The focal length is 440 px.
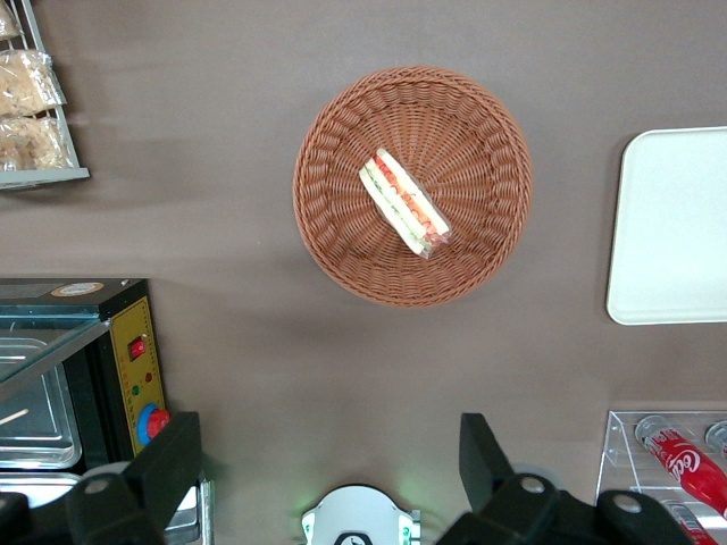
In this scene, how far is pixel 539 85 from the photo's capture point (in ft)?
1.81

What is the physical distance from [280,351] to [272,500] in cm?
28.5

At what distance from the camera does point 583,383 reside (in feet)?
2.19

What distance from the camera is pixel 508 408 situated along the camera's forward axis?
0.69 m

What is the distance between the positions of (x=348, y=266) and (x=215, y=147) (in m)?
0.24

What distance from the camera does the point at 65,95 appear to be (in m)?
0.58

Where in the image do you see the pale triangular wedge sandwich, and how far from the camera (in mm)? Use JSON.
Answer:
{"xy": [404, 206], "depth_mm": 512}

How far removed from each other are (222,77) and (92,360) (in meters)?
0.39

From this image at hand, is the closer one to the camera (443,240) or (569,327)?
(443,240)

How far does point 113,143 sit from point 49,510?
60.8 centimetres

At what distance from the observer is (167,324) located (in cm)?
66.8

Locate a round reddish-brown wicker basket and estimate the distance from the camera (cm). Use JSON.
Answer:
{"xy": [342, 243], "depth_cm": 60.4}

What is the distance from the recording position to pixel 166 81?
0.57m

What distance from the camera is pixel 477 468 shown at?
122mm

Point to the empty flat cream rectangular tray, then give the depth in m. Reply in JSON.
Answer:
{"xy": [669, 227], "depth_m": 0.593}

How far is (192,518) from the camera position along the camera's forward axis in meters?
0.69

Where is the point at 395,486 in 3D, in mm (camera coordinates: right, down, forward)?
(49, 350, 737)

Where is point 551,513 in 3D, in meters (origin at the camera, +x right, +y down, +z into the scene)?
(0.040, 0.051, 0.095)

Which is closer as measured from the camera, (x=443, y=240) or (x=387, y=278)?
(x=443, y=240)

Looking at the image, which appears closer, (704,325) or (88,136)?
(88,136)
